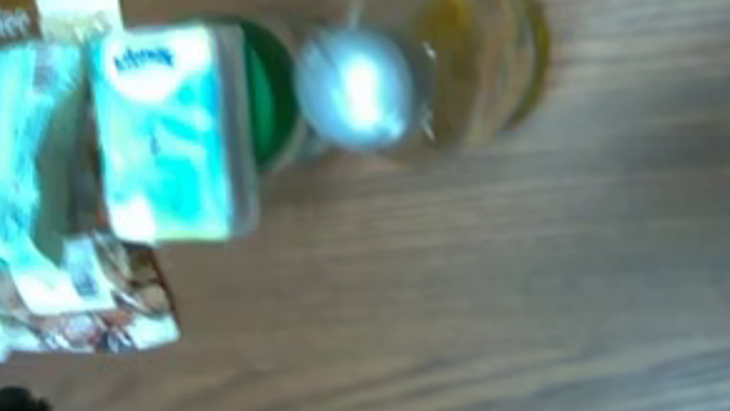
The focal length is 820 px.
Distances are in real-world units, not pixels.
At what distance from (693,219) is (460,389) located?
13.4 cm

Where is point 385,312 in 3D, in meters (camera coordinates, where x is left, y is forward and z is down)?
(-0.010, 0.395, 0.050)

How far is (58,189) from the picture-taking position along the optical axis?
401 mm

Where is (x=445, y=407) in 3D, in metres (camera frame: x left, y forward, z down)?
(-0.039, 0.394, 0.095)

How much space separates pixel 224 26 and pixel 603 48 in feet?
0.509

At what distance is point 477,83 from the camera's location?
0.254m

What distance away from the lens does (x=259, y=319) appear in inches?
16.67

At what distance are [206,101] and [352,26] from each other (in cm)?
9.9

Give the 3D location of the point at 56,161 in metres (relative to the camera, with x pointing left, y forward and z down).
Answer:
(0.148, 0.399, -0.022)

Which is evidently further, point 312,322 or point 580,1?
point 312,322

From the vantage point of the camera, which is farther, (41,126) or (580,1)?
(41,126)

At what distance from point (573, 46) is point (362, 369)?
0.186m

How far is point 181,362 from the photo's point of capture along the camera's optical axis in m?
0.448

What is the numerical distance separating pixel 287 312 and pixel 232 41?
0.168 meters

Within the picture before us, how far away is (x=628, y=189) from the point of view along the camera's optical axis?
0.339 metres

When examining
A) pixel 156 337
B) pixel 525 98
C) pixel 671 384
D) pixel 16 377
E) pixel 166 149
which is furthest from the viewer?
pixel 16 377

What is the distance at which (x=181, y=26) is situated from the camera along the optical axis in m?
0.283

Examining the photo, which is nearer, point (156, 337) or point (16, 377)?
point (156, 337)

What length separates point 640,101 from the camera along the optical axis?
33.0 cm

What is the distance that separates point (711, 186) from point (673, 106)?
0.119ft

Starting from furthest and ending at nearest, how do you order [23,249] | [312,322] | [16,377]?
[16,377], [312,322], [23,249]

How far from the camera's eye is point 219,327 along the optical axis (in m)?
0.434

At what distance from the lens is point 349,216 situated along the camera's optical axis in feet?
1.286
